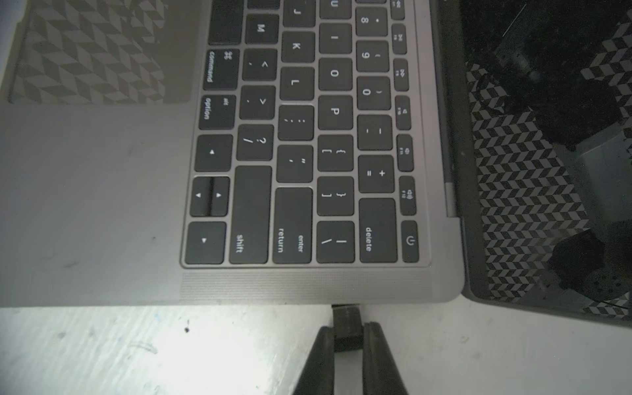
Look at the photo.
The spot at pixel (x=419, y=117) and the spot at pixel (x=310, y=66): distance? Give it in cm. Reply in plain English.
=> ~5.1 centimeters
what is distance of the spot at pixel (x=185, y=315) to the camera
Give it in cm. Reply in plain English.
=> I'd say 9.7 centimeters.
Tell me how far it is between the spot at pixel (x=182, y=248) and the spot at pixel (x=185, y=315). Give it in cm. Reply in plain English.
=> About 3.1 centimeters, straight-line.
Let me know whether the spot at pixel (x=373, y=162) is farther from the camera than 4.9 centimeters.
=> yes
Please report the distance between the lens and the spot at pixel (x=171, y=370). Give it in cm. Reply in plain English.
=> Roughly 9.4 centimeters.
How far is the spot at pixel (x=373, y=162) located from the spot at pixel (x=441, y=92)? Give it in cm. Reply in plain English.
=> About 4.3 centimeters, straight-line.
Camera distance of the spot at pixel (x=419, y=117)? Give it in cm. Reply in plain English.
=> Somewhere near 9.5 centimeters.
